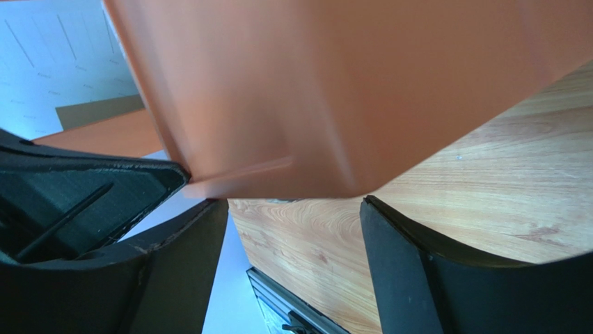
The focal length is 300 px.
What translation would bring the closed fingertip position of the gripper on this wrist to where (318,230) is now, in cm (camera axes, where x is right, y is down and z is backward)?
(3.3, 6.5, -22.7)

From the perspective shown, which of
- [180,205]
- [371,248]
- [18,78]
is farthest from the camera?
[180,205]

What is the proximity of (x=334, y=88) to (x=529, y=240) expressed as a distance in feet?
0.627

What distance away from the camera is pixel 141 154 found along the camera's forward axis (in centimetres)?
34.4

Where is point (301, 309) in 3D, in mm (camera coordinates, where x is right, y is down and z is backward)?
(15, 253, -521)

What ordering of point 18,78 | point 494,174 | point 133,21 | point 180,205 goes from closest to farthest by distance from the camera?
point 133,21, point 494,174, point 18,78, point 180,205

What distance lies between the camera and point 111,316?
0.199ft

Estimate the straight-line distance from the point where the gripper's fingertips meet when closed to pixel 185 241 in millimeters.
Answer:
65

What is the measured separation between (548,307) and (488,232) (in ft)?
0.576

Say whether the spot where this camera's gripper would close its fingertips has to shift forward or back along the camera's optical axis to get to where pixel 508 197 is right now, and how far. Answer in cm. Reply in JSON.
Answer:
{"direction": "forward", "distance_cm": 2.4}

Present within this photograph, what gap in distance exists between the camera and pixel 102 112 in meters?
0.460

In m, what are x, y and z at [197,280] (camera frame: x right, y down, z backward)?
(-0.034, 0.041, -0.106)

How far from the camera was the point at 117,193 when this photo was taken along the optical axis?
0.152 meters

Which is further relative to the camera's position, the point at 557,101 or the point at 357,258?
the point at 357,258

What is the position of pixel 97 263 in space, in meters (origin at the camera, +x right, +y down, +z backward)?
(-0.038, 0.019, -0.058)

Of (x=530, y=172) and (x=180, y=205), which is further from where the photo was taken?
(x=180, y=205)

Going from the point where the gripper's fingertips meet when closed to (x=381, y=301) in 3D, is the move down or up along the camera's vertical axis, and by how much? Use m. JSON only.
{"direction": "down", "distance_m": 0.032}

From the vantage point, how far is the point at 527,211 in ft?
0.549

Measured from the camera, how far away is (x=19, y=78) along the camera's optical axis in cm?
45.3

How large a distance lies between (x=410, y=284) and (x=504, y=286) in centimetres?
3.6

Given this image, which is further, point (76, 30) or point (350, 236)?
point (76, 30)

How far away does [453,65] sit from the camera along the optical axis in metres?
0.064

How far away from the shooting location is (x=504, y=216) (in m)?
0.179

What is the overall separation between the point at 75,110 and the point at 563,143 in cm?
55.8

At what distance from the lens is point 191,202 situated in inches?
25.64

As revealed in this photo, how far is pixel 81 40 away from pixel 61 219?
0.456m

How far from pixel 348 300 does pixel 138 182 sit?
1.042 ft
